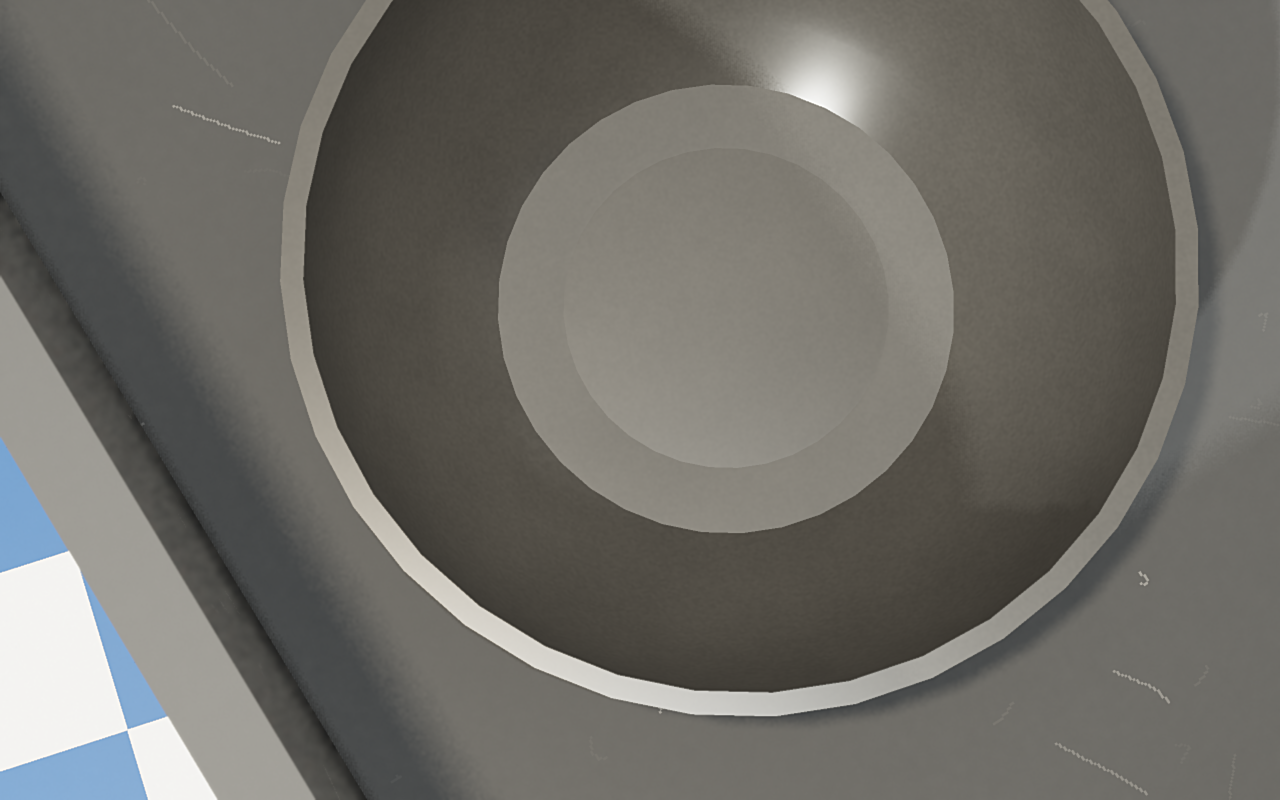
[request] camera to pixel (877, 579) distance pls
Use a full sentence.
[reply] Pixel (877, 579) is at a depth of 41.7 centimeters.
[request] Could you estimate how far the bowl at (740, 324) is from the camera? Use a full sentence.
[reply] The distance from the camera to the bowl at (740, 324) is 43.2 centimeters.
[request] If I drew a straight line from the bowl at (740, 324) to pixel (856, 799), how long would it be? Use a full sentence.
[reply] The real-world distance between the bowl at (740, 324) and pixel (856, 799) is approximately 6.9 centimeters.
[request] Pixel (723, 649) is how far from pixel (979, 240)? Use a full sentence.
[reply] The distance separating pixel (979, 240) and pixel (723, 649) is roughly 7.2 centimeters.
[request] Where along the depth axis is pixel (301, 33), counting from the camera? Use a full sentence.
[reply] Measured from the camera, pixel (301, 33) is 44.1 centimeters away.
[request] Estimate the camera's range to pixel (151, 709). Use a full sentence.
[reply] Relative to the camera, pixel (151, 709) sits at a depth of 42.8 centimeters.
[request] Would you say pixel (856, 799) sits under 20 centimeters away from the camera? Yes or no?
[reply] No.
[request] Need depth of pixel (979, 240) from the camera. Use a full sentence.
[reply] Looking through the camera, pixel (979, 240) is about 43.1 centimeters away.
